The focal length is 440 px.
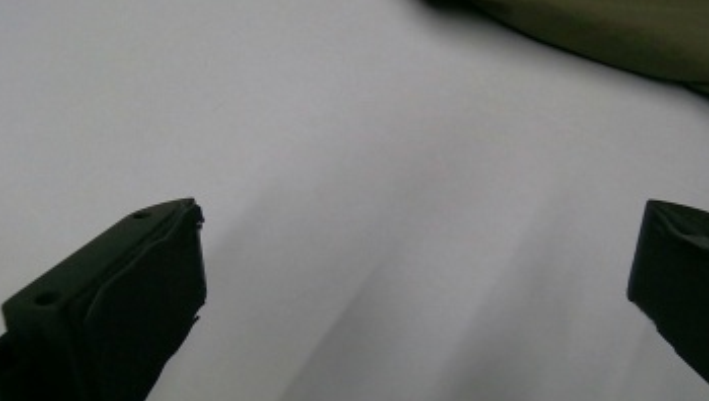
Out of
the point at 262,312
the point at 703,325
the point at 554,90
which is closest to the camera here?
the point at 703,325

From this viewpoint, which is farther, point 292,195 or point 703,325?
point 292,195

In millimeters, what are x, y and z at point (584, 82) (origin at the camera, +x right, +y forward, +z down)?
(95, 176, -49)

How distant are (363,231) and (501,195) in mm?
51

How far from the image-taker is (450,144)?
0.542ft

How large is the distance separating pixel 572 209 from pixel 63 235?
0.579ft

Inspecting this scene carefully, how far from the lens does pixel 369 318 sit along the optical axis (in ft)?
0.45

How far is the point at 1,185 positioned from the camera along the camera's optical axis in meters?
0.17

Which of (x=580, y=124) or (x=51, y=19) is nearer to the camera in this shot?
(x=580, y=124)

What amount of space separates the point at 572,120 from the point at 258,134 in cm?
12.2

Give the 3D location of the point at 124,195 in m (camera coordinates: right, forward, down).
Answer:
(-0.082, 0.163, -0.002)

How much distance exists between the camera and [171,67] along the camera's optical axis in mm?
192

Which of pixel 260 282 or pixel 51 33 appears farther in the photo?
pixel 51 33

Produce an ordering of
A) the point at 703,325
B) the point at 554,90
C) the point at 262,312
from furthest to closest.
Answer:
the point at 554,90, the point at 262,312, the point at 703,325

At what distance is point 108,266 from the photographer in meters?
0.07

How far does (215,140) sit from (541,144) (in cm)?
12.4

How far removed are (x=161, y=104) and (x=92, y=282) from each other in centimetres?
13.7

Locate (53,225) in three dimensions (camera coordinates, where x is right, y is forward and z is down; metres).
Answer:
(-0.104, 0.159, 0.009)

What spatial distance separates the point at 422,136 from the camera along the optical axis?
16.8 cm

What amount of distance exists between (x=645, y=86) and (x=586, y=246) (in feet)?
0.27

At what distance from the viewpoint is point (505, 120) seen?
16.9 centimetres

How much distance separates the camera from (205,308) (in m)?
0.14

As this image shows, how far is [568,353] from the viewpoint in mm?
127
